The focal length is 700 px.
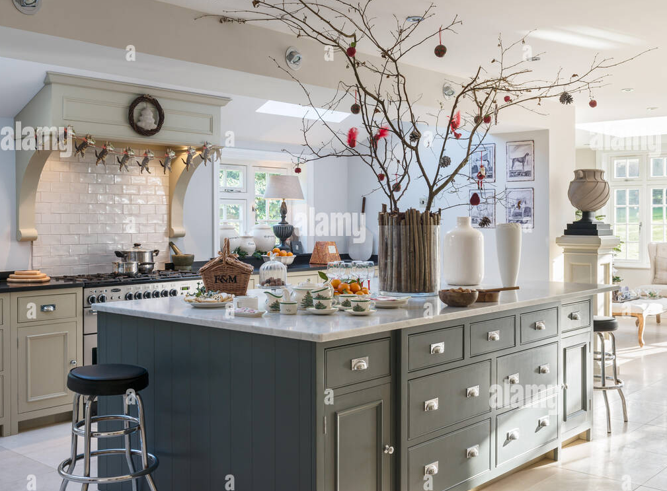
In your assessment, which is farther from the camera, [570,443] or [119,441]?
[570,443]

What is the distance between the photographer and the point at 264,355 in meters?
2.74

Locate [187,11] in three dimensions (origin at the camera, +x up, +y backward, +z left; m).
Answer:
(1.29, -3.88, 0.81)

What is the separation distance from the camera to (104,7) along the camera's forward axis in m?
3.54

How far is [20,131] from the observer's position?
17.3 ft

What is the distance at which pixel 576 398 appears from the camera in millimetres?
4310

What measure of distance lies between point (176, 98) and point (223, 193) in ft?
4.77

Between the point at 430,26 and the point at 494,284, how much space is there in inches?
65.9

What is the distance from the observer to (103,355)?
353 centimetres

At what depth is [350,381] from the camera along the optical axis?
8.92ft

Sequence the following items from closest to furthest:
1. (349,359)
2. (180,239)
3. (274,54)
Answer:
(349,359) < (274,54) < (180,239)

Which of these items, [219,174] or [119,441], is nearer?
[119,441]

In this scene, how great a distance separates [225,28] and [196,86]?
0.50 m

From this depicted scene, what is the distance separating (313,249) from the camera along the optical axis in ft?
25.6

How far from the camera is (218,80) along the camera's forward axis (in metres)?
4.31

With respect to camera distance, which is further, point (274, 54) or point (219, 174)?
point (219, 174)

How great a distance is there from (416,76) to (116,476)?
11.9ft

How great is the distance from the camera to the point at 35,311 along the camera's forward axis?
4.72 m

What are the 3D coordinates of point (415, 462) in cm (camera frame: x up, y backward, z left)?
(-93, -300, -35)

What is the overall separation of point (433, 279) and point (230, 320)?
4.18 feet

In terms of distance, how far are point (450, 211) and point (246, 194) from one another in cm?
228

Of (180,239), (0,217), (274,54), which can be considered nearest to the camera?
(274,54)

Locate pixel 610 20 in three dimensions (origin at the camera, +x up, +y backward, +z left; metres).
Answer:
(1.37, -4.27, -1.68)
